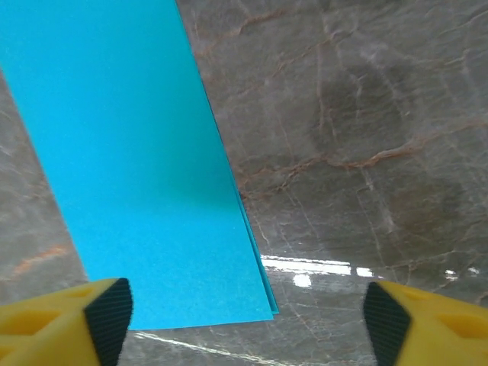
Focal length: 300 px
(1) Forward distance along the tool axis, fingertips to the sheet @ x=130, y=153 (m)? Just the number.
Solution: 0.052
(2) camera view, up or down, to get the fingers pointed at the sheet @ x=130, y=153
Solution: up
(3) Where's the sheet @ x=130, y=153 relative to the claw, left or right?
Solution: left
